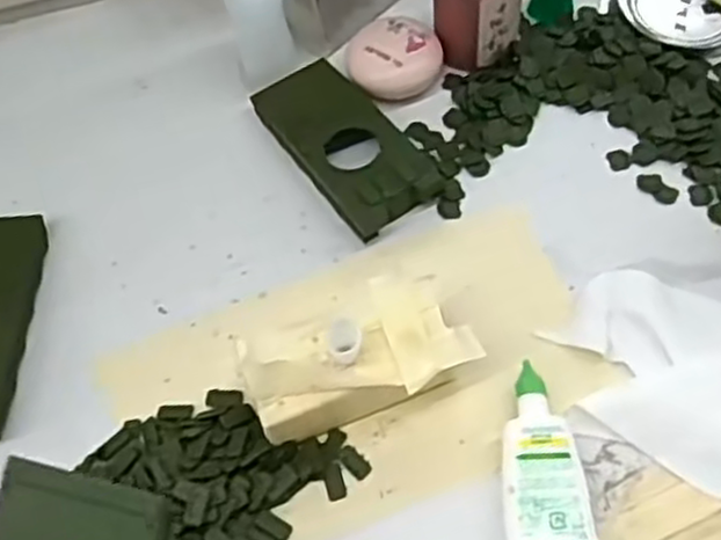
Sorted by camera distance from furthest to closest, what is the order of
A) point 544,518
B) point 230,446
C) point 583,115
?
point 583,115 > point 230,446 > point 544,518

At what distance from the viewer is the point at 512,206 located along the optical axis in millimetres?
382

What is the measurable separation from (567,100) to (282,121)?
145 mm

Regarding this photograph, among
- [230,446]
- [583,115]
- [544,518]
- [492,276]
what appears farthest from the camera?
[583,115]

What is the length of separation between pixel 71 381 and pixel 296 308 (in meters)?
0.098

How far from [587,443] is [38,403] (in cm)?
22.5

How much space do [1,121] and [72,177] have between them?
0.212 ft

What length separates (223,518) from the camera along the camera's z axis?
318 millimetres

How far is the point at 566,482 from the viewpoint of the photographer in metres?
0.296

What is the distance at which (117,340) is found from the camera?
0.368 m

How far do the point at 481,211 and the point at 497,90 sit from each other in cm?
7.0

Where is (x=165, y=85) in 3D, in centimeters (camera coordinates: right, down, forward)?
(-10.5, -10.0, 44.2)

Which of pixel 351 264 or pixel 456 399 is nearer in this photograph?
pixel 456 399

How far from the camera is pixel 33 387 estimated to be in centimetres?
36.0

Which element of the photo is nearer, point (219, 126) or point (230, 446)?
point (230, 446)

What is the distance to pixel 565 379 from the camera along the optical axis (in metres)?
0.336

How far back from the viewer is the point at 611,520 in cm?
31.1

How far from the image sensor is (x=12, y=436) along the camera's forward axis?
349mm

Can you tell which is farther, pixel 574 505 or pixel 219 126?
pixel 219 126

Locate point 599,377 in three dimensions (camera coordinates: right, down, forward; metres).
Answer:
(0.099, 0.044, 0.336)

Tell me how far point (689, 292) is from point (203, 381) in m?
0.214

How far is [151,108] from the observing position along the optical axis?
43.5 centimetres

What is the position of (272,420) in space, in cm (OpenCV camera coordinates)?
(-3.2, 5.5, 31.3)
